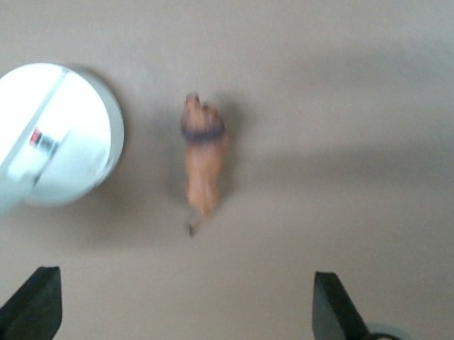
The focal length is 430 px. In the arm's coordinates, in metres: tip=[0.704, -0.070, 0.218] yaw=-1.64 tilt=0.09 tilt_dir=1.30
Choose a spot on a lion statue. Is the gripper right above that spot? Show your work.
Lion statue: pixel (203, 154)
Going straight down, the gripper lands at: (225, 185)
Error right in the picture ≈ -0.012 m
Error up in the picture ≈ 0.035 m
Picture right, in the arm's axes = (cos(yaw), sin(yaw)) = (cos(-1.64), sin(-1.64)) = (-0.069, -0.998)
Picture up, in the arm's axes = (-sin(yaw), cos(yaw)) = (0.998, -0.069)
Move = error right * picture right + error up * picture up = -0.012 * (-0.069, -0.998) + 0.035 * (0.998, -0.069) = (0.036, 0.010) m
Goal = tip + move = (0.704, -0.070) + (0.036, 0.010) = (0.740, -0.060) m
Length of the move = sqrt(0.036^2 + 0.010^2) = 0.037 m
Lined up (within 0.02 m)? 0.037 >= 0.02, so no
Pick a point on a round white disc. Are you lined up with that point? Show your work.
Round white disc: pixel (51, 134)
Going straight down, the gripper lands at: (225, 185)
Error right in the picture ≈ -0.147 m
Error up in the picture ≈ 0.050 m
Picture right, in the arm's axes = (cos(yaw), sin(yaw)) = (cos(-1.64), sin(-1.64)) = (-0.069, -0.998)
Picture up, in the arm's axes = (-sin(yaw), cos(yaw)) = (0.998, -0.069)
Move = error right * picture right + error up * picture up = -0.147 * (-0.069, -0.998) + 0.050 * (0.998, -0.069) = (0.060, 0.143) m
Goal = tip + move = (0.704, -0.070) + (0.060, 0.143) = (0.764, 0.073) m
Length of the move = sqrt(0.060^2 + 0.143^2) = 0.155 m
Lined up (within 0.02 m)? 0.155 >= 0.02, so no
